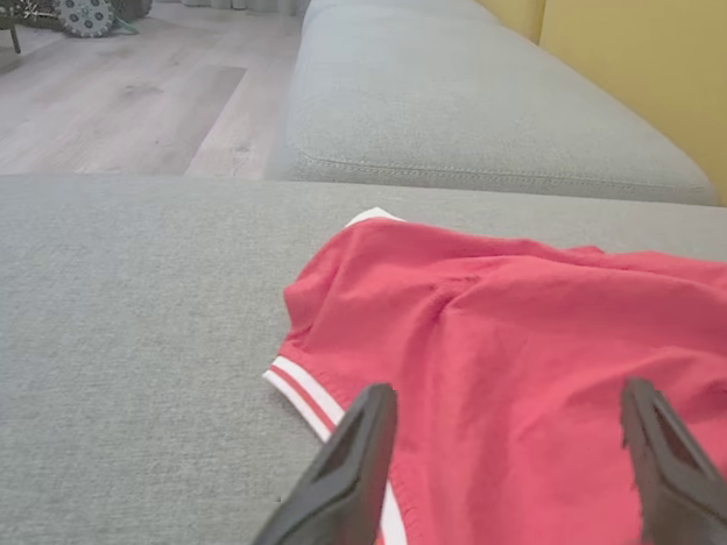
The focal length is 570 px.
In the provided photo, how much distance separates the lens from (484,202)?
0.452 meters

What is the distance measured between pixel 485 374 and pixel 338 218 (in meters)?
0.212

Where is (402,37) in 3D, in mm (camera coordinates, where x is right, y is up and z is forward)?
(78, 436, 1135)

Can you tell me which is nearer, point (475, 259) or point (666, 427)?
point (666, 427)

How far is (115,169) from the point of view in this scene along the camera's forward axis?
1.468 meters

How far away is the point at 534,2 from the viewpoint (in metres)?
1.593

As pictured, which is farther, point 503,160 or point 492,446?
point 503,160

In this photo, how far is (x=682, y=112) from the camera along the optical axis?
82.7 cm

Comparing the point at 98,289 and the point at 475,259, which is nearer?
the point at 475,259

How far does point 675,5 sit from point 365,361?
925 millimetres

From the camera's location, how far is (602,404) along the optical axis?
20.6 cm

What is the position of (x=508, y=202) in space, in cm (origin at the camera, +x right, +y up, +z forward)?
(11.5, 5.7, 45.4)

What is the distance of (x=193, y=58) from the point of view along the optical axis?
8.029 feet

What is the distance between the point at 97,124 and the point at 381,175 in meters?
1.314

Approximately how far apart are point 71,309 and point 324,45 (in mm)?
880

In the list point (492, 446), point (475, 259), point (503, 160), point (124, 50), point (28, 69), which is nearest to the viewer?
point (492, 446)

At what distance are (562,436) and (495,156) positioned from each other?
1.631 feet

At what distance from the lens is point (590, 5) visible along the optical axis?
48.05 inches

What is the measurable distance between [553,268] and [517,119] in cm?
52.2

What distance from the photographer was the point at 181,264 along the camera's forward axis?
1.135 feet

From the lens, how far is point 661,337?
225 mm

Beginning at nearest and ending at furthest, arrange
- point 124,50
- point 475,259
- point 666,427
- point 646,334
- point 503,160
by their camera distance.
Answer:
point 666,427 → point 646,334 → point 475,259 → point 503,160 → point 124,50

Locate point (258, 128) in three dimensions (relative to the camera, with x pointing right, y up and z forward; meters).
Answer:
(-0.282, 0.399, 1.785)
